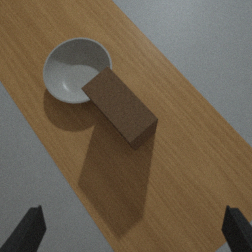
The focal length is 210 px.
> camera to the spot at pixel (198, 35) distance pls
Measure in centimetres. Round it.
Around 36 centimetres.
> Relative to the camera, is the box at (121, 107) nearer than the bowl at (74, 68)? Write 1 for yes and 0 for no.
1
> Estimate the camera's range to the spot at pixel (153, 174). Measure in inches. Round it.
12 inches, roughly.
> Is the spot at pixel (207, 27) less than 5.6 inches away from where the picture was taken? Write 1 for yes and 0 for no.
0
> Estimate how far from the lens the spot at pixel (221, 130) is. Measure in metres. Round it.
I'd say 0.32 metres.
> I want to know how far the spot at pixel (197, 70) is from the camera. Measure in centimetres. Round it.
34 centimetres.
